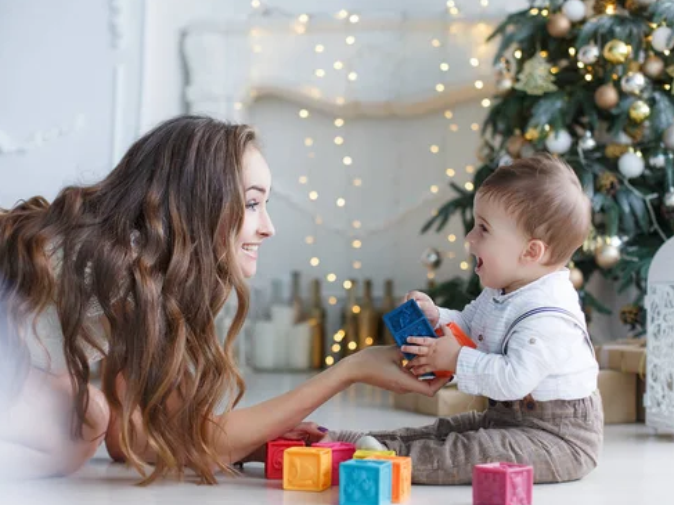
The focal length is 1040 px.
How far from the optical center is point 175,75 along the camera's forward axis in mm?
4740

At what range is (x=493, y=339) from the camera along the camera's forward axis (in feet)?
6.31

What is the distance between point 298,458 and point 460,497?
28cm

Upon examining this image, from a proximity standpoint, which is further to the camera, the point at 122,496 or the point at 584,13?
the point at 584,13

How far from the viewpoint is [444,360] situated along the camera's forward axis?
1.81m

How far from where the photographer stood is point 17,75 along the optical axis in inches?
182

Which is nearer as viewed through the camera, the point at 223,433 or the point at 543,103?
the point at 223,433

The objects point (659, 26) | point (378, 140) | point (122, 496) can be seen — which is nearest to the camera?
point (122, 496)

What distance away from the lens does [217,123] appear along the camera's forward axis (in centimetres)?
183

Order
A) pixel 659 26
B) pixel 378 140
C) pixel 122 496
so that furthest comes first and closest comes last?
pixel 378 140
pixel 659 26
pixel 122 496

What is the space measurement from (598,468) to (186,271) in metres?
0.95

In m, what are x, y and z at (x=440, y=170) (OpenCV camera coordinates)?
(0.48, -0.37, 4.76)

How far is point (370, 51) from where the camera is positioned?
15.3 feet

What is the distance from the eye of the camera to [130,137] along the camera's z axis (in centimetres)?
451

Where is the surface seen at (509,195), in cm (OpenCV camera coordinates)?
(32, -10, 189)

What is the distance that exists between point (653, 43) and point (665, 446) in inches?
54.8

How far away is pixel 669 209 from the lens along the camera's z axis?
3.31 meters

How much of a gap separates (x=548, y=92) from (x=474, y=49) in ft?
3.85

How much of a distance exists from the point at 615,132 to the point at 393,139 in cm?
160

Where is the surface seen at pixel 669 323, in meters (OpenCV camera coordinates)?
(0.82, 0.17, 2.56)

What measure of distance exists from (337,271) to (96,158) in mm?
1204

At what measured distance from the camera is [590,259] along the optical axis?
11.4ft

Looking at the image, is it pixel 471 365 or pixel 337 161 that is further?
pixel 337 161
